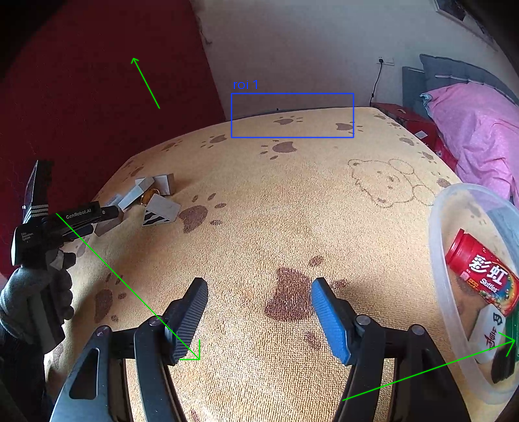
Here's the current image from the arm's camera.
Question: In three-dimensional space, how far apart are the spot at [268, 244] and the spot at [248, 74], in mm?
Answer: 1602

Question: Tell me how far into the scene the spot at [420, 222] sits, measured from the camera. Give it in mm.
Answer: 152

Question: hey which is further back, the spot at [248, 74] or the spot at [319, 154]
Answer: spot at [248, 74]

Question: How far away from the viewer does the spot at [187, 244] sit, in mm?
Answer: 197

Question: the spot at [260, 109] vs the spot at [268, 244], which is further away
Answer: spot at [260, 109]

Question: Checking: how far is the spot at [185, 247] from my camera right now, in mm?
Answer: 195

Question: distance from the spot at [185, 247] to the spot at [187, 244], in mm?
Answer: 3

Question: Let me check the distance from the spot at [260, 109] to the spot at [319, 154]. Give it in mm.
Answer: 1468

